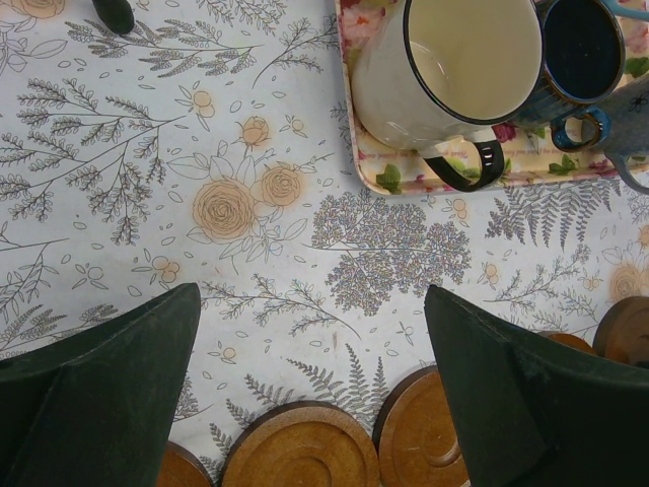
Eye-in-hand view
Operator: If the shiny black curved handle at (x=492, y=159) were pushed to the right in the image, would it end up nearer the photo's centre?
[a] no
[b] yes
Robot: a
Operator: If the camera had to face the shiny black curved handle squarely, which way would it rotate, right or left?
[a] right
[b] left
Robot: a
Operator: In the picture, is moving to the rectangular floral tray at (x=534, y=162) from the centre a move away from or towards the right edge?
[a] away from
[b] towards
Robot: b
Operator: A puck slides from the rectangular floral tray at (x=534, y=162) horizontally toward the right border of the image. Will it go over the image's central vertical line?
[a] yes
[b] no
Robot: b
